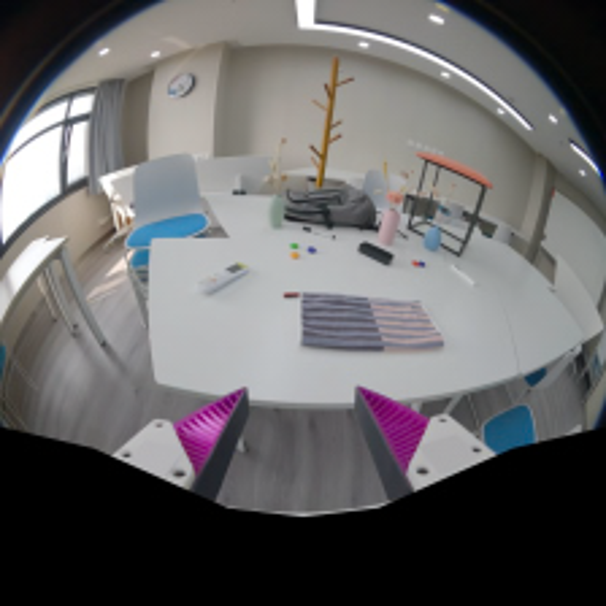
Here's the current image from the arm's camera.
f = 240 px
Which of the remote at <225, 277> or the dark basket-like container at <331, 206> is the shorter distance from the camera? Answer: remote
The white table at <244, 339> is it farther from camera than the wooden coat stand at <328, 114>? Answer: No.
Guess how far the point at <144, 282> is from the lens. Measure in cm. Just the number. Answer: 102.3
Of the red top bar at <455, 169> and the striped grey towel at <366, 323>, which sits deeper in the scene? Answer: red top bar
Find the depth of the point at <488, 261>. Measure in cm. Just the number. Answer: 109.7
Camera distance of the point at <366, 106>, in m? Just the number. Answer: 2.070
